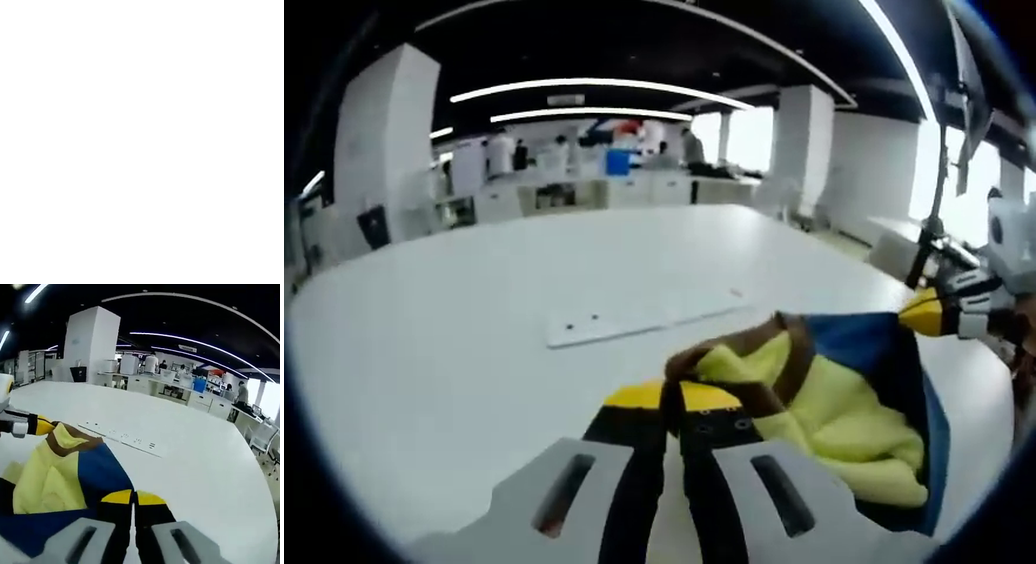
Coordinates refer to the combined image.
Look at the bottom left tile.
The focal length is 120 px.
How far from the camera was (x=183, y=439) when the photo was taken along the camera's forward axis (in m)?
0.412

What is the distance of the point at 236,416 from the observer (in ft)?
9.428

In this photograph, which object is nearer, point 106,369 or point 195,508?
point 195,508

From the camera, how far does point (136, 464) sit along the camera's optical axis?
272mm

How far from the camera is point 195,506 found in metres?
0.186

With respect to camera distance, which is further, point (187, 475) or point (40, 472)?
point (187, 475)

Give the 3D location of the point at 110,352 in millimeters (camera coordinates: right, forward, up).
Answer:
(-728, 2759, 1884)

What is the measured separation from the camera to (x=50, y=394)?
2.283 feet

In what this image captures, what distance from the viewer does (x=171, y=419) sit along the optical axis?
0.551 m

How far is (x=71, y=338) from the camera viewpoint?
83.23 inches

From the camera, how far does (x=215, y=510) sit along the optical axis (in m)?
0.172

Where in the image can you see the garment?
(64, 479)

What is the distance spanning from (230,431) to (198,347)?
5.777 meters

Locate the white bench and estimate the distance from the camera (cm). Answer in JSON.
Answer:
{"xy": [201, 471], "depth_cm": 27.7}

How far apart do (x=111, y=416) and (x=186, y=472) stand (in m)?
0.346

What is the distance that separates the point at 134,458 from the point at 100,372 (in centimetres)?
266.9

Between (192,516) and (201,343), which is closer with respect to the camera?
(192,516)

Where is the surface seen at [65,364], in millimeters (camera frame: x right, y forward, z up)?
(-1838, 2438, 1570)

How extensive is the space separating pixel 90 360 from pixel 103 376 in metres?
0.597
